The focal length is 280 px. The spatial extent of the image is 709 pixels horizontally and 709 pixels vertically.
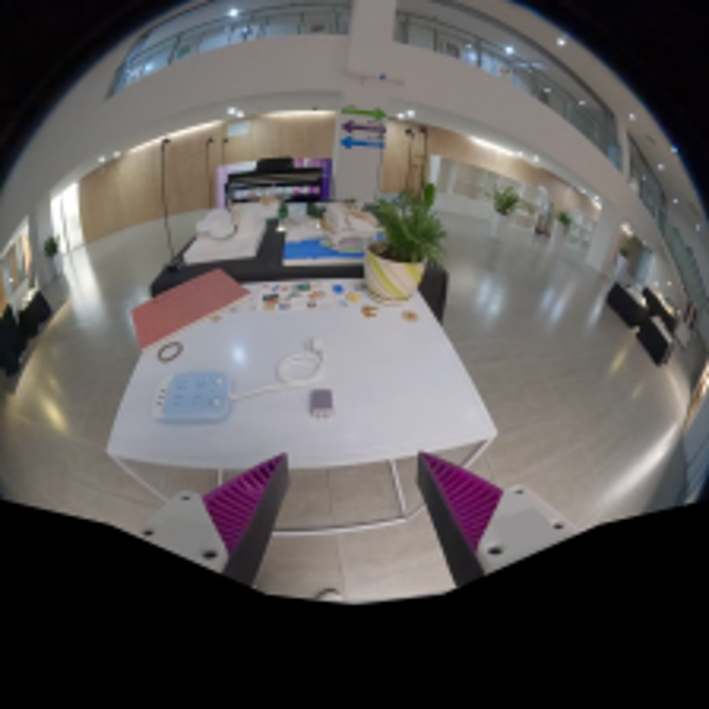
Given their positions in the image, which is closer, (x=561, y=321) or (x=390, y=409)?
(x=390, y=409)

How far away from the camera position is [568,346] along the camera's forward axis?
2292 millimetres

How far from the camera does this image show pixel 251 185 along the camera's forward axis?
3.078 meters

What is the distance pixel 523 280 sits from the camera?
339.0 cm

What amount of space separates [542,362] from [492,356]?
0.562 meters

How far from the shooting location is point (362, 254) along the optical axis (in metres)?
1.057

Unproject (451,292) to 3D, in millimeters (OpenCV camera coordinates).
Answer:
(1014, -641, 2757)

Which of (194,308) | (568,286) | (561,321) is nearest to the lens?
(194,308)

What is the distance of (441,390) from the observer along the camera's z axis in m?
0.577

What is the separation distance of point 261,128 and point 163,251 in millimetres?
3103

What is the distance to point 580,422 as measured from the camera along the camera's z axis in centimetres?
155.3

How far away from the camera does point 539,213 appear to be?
5.398 metres

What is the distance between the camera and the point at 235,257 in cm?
104.5

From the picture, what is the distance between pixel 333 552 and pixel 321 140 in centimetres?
593.5

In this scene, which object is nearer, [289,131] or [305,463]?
[305,463]

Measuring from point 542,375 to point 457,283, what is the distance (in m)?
1.476

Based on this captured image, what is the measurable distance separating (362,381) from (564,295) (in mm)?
4333

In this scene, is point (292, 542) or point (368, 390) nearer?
point (368, 390)

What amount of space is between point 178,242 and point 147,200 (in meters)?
2.432

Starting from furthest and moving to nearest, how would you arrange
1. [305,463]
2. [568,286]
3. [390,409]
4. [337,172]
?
1. [568,286]
2. [337,172]
3. [390,409]
4. [305,463]

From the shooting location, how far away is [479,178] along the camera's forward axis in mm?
4925

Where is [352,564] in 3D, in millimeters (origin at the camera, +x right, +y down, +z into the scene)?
(-9, 889, 906)

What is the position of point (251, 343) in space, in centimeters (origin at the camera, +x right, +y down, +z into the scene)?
(-24.9, -2.4, 63.6)
